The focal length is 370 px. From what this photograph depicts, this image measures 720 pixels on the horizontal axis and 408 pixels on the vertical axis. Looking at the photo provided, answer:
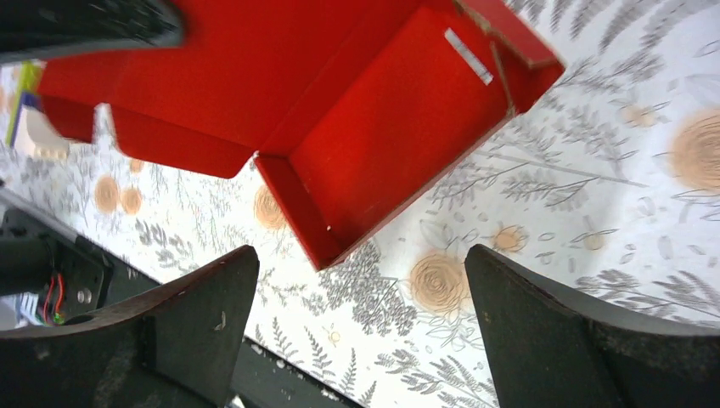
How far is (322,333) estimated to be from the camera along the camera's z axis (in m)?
0.286

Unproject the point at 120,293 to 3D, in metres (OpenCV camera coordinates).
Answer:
(-0.252, 0.088, 0.376)

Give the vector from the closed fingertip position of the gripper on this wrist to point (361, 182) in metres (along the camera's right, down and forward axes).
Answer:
(0.000, -0.032, 0.049)

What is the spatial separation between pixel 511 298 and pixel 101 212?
0.435m

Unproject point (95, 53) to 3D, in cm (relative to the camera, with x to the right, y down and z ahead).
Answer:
(-10.6, -6.2, 14.4)

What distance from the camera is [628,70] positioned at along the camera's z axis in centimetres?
21.3

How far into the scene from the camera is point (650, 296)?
20.6 cm

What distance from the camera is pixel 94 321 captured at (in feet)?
0.240

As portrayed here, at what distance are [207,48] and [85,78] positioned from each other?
5.0 centimetres

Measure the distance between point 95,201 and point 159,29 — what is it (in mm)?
339

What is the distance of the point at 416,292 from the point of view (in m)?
0.258

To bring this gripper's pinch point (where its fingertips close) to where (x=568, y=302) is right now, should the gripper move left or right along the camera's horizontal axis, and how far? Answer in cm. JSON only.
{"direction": "right", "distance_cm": 4.9}

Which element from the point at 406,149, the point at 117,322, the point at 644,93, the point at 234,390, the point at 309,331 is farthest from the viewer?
the point at 234,390

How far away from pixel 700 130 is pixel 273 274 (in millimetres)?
297

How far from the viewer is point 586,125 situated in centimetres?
22.0

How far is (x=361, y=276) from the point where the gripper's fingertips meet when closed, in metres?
0.129

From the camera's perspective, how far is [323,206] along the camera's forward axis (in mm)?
214

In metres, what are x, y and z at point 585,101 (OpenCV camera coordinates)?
(0.135, -0.065, 0.221)

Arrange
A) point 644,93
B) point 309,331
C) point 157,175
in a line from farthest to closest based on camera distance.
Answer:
point 157,175 → point 309,331 → point 644,93

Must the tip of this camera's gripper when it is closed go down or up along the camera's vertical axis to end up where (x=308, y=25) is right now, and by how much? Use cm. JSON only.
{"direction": "up", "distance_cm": 10.1}

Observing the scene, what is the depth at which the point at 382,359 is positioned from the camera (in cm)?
26.7

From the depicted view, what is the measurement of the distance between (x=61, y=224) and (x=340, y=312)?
36.6cm

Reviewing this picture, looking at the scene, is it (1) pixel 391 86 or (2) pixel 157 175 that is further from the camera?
(2) pixel 157 175

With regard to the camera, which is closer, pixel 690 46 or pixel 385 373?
pixel 690 46

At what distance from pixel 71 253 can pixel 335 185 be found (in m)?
0.362

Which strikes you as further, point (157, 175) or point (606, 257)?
point (157, 175)

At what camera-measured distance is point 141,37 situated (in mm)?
138
